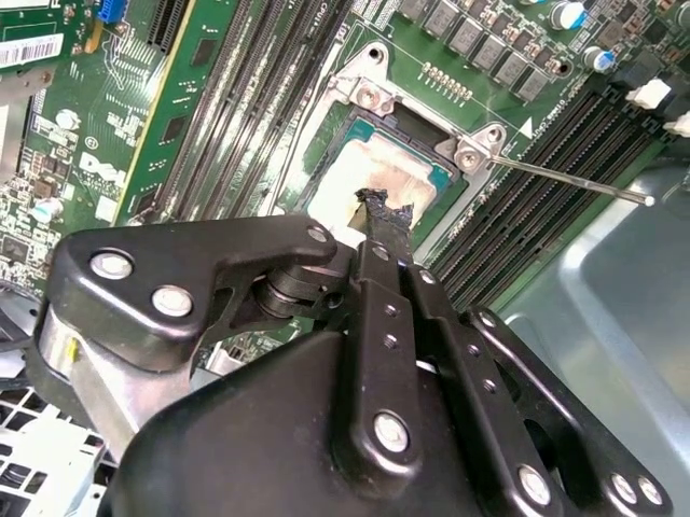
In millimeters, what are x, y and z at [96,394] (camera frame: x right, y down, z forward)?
(-38, 21, 65)

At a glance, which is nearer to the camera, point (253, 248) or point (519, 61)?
point (253, 248)

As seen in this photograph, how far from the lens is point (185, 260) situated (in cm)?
8.0

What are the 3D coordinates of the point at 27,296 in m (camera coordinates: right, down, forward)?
(-0.163, 0.021, 0.219)

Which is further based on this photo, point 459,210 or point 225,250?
point 459,210

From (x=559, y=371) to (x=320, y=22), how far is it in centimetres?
16.0

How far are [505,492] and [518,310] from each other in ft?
0.516

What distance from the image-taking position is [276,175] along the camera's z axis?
17.7 cm

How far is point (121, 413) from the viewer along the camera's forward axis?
2.40 inches

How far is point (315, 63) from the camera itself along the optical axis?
154 millimetres

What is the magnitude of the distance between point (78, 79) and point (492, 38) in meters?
0.152

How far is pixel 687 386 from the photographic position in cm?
12.8

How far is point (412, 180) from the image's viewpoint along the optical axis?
17.1 centimetres

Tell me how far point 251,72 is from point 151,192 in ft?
0.201

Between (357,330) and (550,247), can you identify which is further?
(550,247)

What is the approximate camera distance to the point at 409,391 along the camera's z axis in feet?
0.233

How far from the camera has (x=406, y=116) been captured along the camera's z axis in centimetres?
16.5
